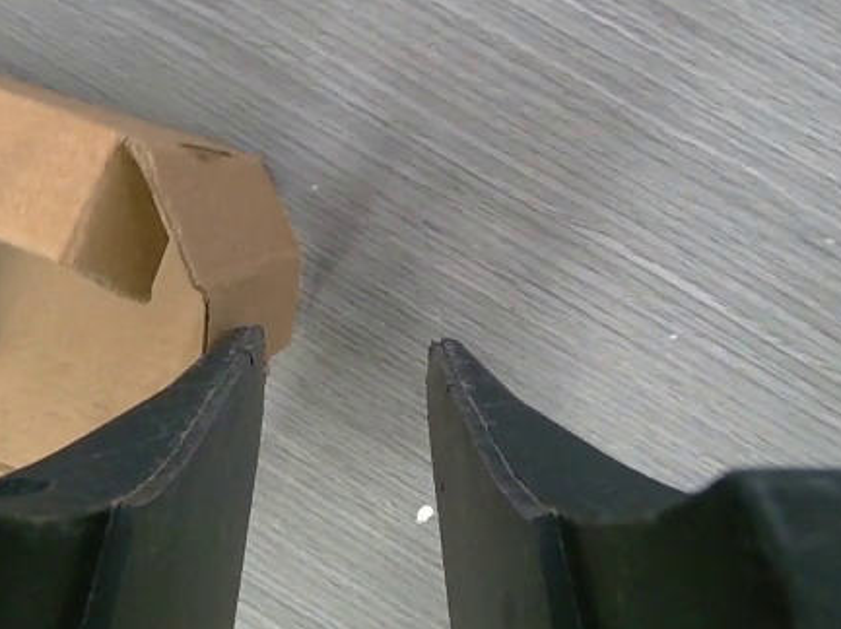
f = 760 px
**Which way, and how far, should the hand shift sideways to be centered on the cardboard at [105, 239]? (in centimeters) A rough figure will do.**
Should be 4 cm left.

